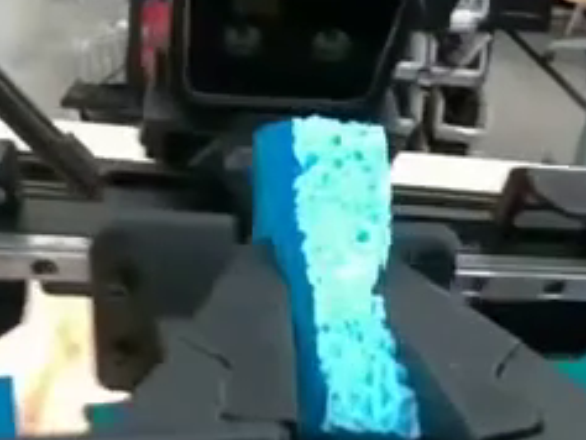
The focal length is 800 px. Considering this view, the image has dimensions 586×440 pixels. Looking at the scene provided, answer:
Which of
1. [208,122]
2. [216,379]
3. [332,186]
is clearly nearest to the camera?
[216,379]

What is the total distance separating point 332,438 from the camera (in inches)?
2.97

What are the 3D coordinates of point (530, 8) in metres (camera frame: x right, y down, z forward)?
(1.207, -1.084, 4.047)

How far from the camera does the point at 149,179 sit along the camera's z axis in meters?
0.185

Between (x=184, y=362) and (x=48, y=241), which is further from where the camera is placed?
(x=48, y=241)

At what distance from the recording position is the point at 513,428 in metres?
0.063

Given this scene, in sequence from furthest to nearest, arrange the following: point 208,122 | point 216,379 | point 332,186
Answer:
point 208,122 → point 332,186 → point 216,379

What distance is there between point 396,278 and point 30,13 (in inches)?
142.69

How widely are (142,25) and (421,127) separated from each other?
0.922 m

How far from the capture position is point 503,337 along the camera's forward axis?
7.9cm

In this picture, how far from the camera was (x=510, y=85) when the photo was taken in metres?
3.503

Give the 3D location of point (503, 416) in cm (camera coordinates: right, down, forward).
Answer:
(1.6, 1.5, 6.5)

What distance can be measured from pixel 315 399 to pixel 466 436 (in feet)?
0.057

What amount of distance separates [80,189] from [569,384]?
57.0cm

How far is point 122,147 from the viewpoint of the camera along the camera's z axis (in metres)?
0.706

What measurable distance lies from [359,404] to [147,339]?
0.102 meters

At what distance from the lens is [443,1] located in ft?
0.559

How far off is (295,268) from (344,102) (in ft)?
0.308

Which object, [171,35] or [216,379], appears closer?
[216,379]

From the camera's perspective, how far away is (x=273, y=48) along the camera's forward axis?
164 millimetres

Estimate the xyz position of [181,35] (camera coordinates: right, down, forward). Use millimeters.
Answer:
(-23, -37, 158)

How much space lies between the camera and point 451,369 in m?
0.072

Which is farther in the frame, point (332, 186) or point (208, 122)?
point (208, 122)
